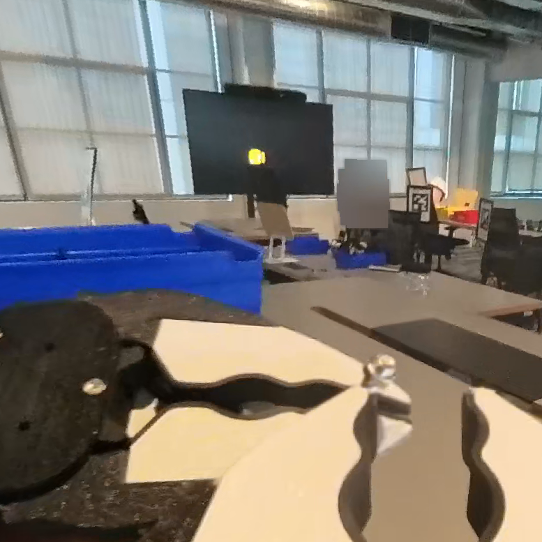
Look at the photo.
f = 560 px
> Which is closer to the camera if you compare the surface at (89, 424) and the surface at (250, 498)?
the surface at (250, 498)
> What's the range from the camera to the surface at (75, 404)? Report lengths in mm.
195 mm
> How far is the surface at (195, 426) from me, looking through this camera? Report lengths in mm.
188 mm
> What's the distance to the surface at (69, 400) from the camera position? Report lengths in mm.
196 mm
